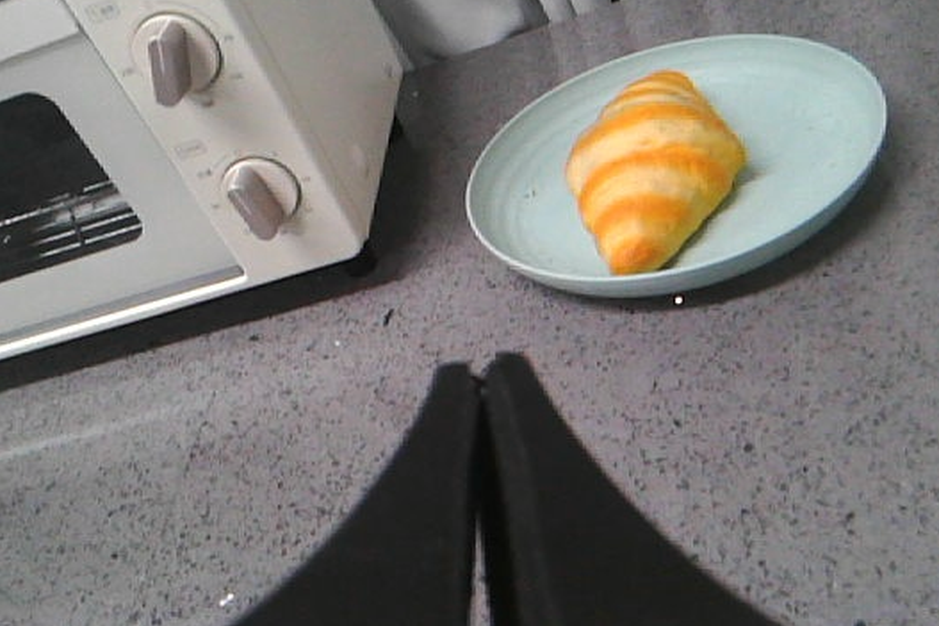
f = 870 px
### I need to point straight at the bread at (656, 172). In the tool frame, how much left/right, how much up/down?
Right 77 mm, then down 57 mm

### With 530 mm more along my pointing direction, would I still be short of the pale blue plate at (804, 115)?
No

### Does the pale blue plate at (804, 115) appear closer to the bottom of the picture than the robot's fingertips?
No

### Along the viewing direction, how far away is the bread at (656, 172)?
Approx. 380 mm

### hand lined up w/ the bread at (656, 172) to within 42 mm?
No

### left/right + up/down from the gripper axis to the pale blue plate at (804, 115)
Right 160 mm, then down 47 mm

